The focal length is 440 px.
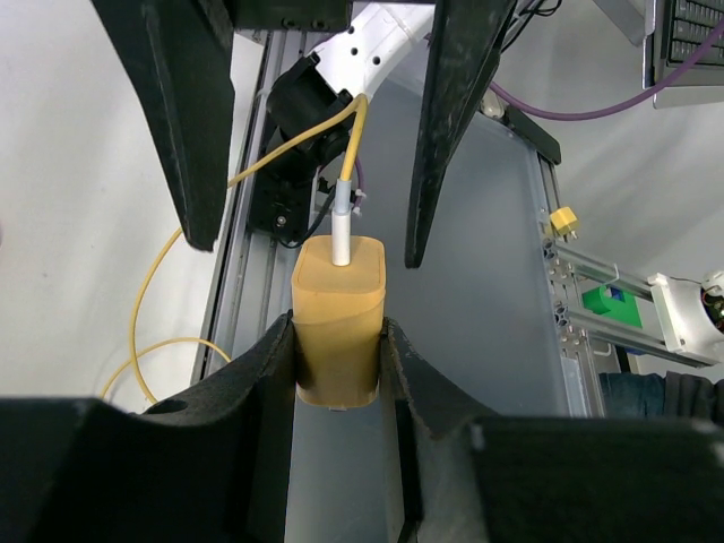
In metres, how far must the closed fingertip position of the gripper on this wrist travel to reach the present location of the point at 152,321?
0.319

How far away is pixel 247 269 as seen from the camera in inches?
18.65

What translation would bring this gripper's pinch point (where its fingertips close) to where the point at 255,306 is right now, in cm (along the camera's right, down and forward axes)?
(-10.4, 1.5, 31.2)

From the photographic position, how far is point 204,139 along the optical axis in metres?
0.124

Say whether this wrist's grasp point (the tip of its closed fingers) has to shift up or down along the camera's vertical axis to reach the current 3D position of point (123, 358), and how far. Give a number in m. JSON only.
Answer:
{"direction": "down", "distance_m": 0.055}

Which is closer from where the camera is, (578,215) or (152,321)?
(152,321)

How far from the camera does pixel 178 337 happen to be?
16.26 inches

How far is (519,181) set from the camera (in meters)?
0.804

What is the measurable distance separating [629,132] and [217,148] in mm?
1080

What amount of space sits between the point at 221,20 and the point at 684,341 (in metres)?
0.912

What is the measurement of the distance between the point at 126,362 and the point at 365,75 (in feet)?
1.087

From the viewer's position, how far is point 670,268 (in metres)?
1.362

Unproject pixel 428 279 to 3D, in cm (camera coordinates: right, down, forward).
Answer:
(9.1, 0.7, 59.5)

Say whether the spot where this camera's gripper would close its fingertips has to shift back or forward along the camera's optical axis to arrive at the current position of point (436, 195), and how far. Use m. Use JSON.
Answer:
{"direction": "back", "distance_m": 0.035}

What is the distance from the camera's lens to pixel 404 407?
7.9cm

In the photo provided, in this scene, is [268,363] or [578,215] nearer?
[268,363]

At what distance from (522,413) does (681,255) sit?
1.065m

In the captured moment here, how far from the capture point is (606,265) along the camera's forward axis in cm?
78.4

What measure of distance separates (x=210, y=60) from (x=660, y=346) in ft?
2.903

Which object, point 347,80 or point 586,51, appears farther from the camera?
point 586,51

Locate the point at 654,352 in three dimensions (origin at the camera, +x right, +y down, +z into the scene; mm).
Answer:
(525, 139, 782)

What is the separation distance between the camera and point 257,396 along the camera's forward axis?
0.084m

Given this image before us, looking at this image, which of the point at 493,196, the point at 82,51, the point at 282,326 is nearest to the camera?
the point at 282,326

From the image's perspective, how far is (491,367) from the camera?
0.592 m

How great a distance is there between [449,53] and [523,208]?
0.734 metres

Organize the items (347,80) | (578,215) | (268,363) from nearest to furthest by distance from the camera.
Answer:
1. (268,363)
2. (347,80)
3. (578,215)

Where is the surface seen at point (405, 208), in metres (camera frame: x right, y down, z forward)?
(0.064, -0.093, 0.628)
